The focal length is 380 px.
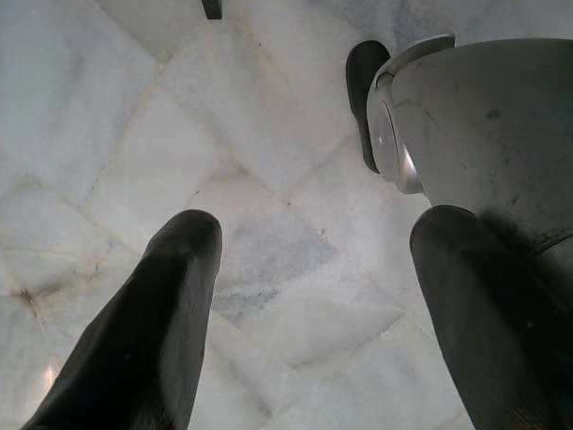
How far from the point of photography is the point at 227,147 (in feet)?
1.92

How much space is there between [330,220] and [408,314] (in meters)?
0.23

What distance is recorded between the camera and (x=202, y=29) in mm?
526

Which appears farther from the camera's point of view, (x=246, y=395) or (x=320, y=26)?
(x=246, y=395)

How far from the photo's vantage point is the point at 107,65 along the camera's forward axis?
0.55m

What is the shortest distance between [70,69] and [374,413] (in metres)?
0.81

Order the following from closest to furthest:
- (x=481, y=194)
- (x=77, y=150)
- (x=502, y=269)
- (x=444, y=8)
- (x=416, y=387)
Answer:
(x=502, y=269)
(x=481, y=194)
(x=444, y=8)
(x=77, y=150)
(x=416, y=387)

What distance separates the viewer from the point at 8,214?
25.19 inches

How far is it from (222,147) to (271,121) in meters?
0.09

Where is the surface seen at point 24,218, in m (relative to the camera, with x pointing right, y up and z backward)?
(-0.448, -0.006, -0.641)

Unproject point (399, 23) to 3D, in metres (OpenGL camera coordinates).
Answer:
(0.156, 0.264, -0.513)

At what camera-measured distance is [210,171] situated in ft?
1.96

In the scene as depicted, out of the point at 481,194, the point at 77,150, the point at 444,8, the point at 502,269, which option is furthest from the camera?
the point at 77,150

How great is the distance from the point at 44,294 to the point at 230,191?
0.41 meters

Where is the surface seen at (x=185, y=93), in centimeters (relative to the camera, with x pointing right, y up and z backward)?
(-15.0, 18.0, -55.7)

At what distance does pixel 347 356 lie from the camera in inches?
27.69

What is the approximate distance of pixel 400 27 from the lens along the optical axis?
51.5 cm

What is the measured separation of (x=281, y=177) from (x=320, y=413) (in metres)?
0.49

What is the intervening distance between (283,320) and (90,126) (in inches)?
17.91

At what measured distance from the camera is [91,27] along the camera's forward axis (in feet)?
1.74

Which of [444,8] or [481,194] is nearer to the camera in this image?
[481,194]

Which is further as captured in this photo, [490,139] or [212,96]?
[212,96]

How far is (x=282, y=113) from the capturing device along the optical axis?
563 mm
